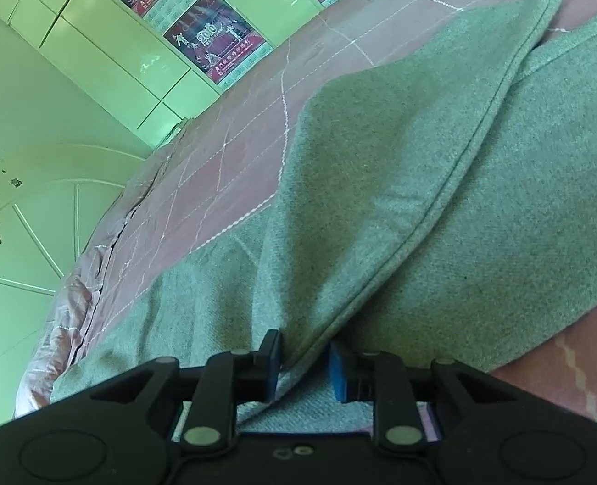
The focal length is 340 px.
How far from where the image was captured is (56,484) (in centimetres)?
3.6

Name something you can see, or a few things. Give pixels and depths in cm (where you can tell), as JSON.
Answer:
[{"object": "pale round-arched panel", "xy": [14, 240], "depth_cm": 98.1}, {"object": "pants", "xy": [404, 203]}]

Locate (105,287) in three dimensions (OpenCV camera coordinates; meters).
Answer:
(-0.488, 0.107, 0.768)

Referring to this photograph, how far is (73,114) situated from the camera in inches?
60.45

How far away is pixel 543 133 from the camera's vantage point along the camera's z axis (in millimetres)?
120

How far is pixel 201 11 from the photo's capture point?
1.50 metres

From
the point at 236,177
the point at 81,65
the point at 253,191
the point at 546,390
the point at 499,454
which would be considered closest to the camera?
the point at 499,454

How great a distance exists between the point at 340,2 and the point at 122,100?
4.763ft

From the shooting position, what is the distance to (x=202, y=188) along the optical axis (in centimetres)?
57.5

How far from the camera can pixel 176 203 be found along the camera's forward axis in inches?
25.79

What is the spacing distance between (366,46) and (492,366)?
485 millimetres

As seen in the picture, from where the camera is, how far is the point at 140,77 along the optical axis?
1.71 metres

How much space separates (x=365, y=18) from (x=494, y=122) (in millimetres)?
582

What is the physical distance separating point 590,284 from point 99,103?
2.33 m

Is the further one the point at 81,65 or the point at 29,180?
the point at 81,65

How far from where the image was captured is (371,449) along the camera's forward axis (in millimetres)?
53

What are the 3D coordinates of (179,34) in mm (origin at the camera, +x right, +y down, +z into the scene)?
(-659, -1157, 1579)

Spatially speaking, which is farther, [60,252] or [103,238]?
[60,252]
